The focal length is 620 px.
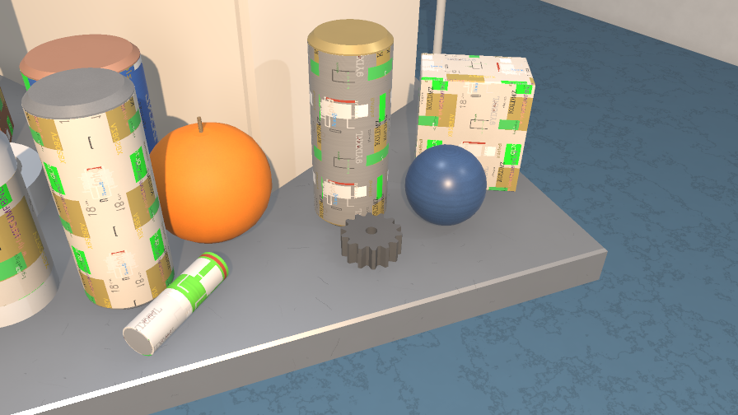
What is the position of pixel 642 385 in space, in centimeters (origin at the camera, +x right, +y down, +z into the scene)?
(52.9, 34.6, 120.7)

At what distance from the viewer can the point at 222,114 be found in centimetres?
44.8

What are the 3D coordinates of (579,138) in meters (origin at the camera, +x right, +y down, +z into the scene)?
(0.675, -0.221, 1.998)

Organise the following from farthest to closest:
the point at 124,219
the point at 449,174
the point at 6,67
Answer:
the point at 6,67, the point at 449,174, the point at 124,219

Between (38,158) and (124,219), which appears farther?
(38,158)

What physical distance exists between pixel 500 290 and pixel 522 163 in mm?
1522

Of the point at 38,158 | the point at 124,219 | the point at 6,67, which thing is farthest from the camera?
the point at 6,67

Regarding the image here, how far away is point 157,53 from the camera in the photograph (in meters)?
0.459

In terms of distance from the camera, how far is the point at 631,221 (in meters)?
1.643

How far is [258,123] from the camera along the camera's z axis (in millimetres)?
435

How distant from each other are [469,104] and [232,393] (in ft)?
2.985

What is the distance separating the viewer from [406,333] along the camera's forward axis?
39.3cm

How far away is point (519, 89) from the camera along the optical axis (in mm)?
431

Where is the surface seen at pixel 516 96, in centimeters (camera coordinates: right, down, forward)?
(10.3, -7.7, 43.4)

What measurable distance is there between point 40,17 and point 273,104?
252mm

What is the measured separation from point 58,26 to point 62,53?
0.143m

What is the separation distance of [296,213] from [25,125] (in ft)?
0.923

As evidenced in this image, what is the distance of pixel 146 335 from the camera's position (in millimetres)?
331

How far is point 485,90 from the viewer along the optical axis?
0.433 m

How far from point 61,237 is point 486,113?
307 millimetres

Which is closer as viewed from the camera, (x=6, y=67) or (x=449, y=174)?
(x=449, y=174)

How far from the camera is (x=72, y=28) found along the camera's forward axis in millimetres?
513
